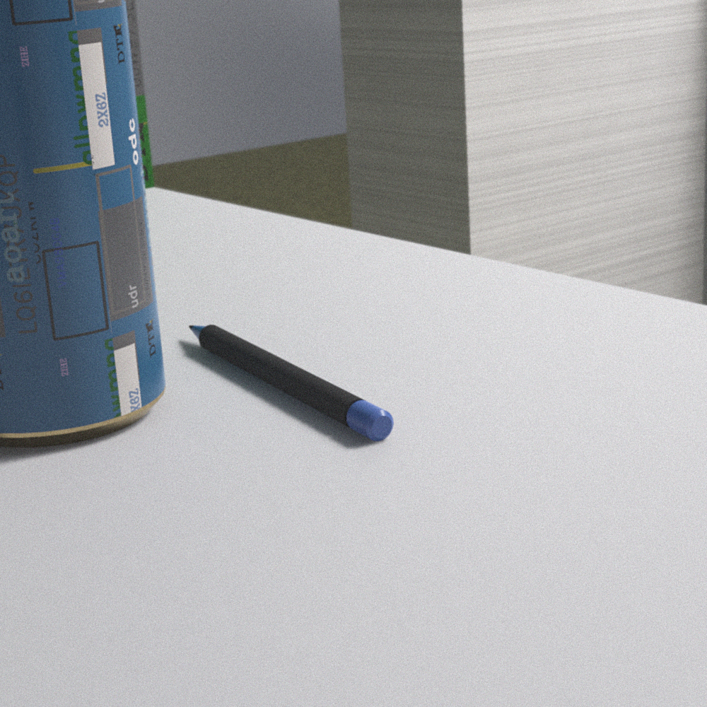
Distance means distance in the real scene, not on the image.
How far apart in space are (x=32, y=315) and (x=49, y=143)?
0.123 feet

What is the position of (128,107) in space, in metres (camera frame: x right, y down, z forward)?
(-0.050, -0.055, 0.306)

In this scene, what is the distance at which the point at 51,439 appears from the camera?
309 millimetres

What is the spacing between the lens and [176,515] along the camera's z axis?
27.0 centimetres

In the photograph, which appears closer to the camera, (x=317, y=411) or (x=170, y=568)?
(x=170, y=568)

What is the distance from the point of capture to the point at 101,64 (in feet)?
0.97

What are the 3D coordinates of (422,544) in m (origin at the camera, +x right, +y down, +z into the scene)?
(0.013, 0.035, 0.251)

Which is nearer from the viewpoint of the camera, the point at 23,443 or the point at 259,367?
the point at 23,443

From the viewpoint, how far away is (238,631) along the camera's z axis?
0.735 ft

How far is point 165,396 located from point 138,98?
329 millimetres

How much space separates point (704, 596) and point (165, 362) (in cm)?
18.3

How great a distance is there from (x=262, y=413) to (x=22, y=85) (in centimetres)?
9.3

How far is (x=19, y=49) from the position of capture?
283 mm

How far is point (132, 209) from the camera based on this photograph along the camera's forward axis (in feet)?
1.01

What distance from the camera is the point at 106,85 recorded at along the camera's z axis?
0.30 m

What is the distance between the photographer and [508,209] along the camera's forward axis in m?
1.22

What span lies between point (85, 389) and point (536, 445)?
10.0 cm

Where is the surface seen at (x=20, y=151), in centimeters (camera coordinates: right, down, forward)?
(-7.0, -4.2, 28.8)

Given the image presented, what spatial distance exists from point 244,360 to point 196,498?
0.253 feet

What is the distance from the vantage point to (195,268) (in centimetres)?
47.1

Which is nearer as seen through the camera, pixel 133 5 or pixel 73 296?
pixel 73 296

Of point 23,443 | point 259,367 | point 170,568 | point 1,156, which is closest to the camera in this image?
point 170,568

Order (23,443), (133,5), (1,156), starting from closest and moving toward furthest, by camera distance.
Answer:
(1,156) → (23,443) → (133,5)
